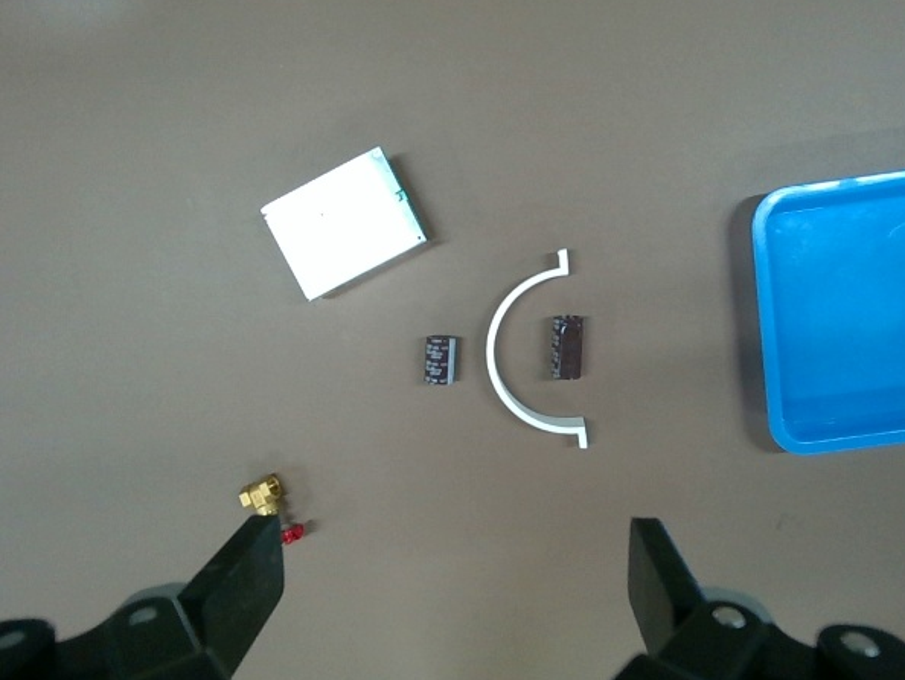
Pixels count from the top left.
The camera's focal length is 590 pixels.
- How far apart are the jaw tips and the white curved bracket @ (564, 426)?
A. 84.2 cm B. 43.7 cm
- B
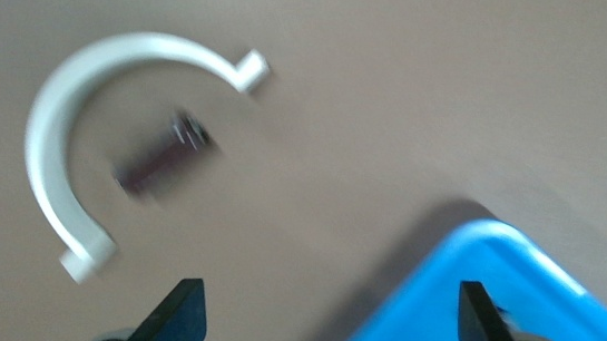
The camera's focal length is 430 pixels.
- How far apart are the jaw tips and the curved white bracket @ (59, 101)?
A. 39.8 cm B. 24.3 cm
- B
